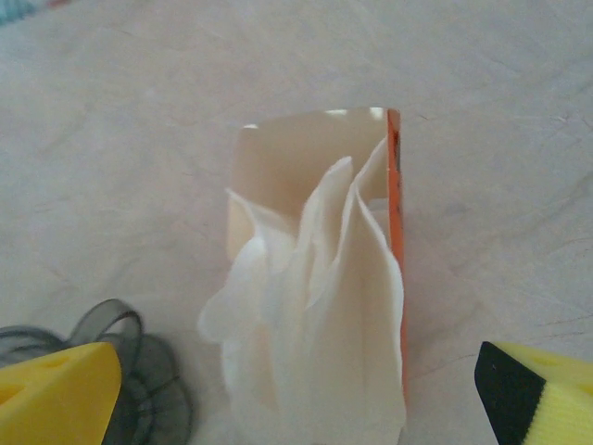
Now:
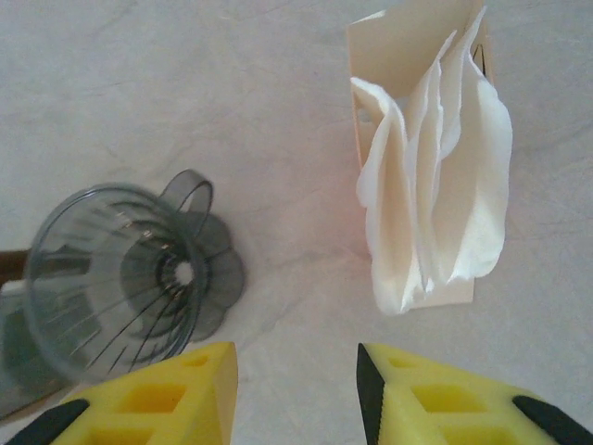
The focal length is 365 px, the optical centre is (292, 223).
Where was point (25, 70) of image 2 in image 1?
out of view
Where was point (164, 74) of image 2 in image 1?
[111, 185]
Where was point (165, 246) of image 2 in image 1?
hidden
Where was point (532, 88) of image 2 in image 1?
[495, 169]
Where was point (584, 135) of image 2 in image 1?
[564, 217]
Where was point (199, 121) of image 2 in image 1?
[145, 232]
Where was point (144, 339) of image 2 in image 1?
out of view
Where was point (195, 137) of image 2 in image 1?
[140, 249]
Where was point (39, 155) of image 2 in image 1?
out of view
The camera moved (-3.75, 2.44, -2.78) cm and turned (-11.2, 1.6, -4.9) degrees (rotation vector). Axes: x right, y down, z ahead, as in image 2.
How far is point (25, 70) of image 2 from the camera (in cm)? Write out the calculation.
Match in image 1: out of view, so can't triangulate
Estimated depth ≈ 31.2 cm
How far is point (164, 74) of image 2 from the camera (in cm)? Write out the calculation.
Match in image 1: (111, 185)
Lens distortion: small
Without the rotation = (111, 185) rotated by (11.2, -1.6, 4.9) degrees = (97, 92)
Disparity in x = 97 - 164 = -67 px
Pixels from centre = 97 - 292 = -195 px
Depth = (focal length · move right - pixels from centre · move ahead) / disparity = (365 · (-3.75) - (-195) · (-2.78)) / (-67) = (-1368.75 - 542.1) / (-67) = -1910.85 / (-67) = 28.5 cm
